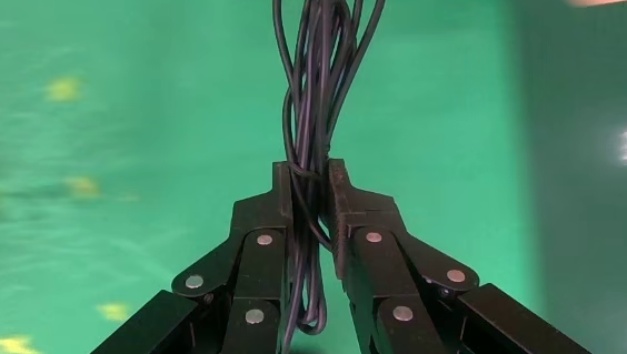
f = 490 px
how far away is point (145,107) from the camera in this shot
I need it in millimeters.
302 millimeters.
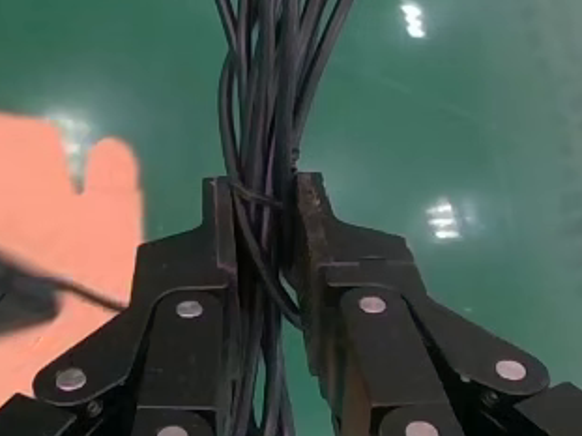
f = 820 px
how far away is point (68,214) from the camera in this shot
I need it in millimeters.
545 millimeters.
